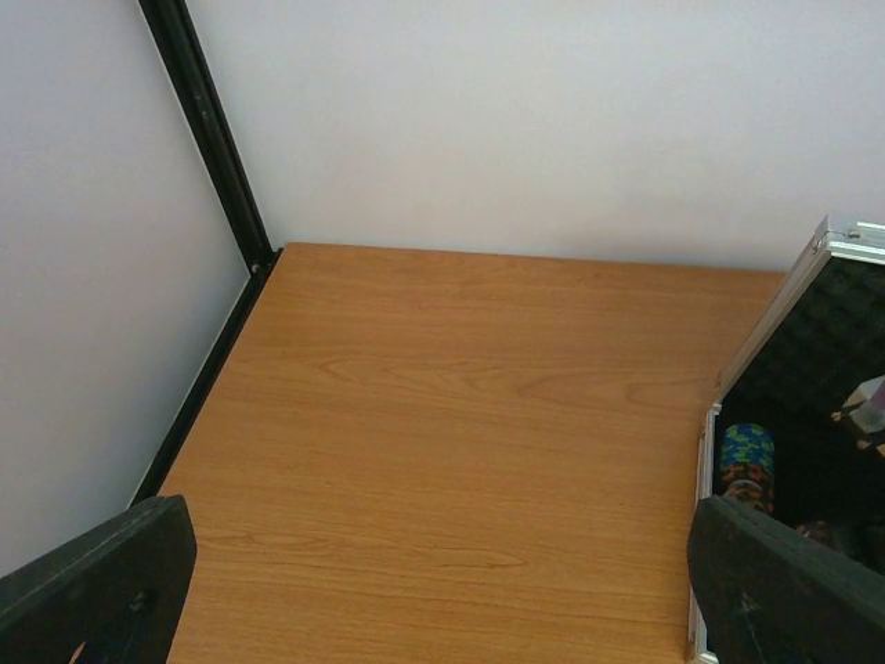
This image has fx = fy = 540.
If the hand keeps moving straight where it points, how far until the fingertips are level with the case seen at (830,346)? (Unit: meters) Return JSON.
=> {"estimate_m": 0.268}
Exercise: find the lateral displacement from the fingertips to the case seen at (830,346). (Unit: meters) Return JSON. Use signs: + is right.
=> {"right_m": 0.274}
